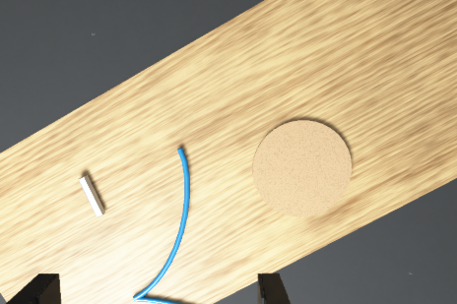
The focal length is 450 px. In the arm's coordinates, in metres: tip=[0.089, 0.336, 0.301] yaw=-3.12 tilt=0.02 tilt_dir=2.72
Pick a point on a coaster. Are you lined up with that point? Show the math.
Coaster: at (301, 168)
Where the gripper would land: (199, 151)
Gap right in the image ~ 0.097 m
Gap up in the image ~ -0.017 m
Image right, in the arm's axes = (cos(yaw), sin(yaw)) = (cos(-3.12), sin(-3.12)) = (-1.000, -0.022)
Image up, in the arm's axes = (-sin(yaw), cos(yaw)) = (0.022, -1.000)
Move = gap right * image right + gap up * image up = 0.097 * (-1.000, -0.022) + (-0.017) * (0.022, -1.000) = (-0.097, 0.015) m
Target = tip + move = (0.089, 0.336) + (-0.097, 0.015) = (-0.008, 0.351) m
Distance to move = sqrt((-0.097)**2 + 0.015**2) = 0.098 m
Lined up (within 0.02 m)? 0.098 >= 0.02, so no
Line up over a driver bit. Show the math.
Driver bit: at (92, 196)
Where the gripper would land: (199, 151)
Gap right in the image ~ -0.103 m
Gap up in the image ~ -0.040 m
Image right, in the arm's axes = (cos(yaw), sin(yaw)) = (cos(-3.12), sin(-3.12)) = (-1.000, -0.022)
Image up, in the arm's axes = (-sin(yaw), cos(yaw)) = (0.022, -1.000)
Move = gap right * image right + gap up * image up = -0.103 * (-1.000, -0.022) + (-0.040) * (0.022, -1.000) = (0.102, 0.042) m
Target = tip + move = (0.089, 0.336) + (0.102, 0.042) = (0.191, 0.378) m
Distance to move = sqrt(0.102**2 + 0.042**2) = 0.110 m
Lined up before moving (within 0.02 m)? 0.110 >= 0.02, so no
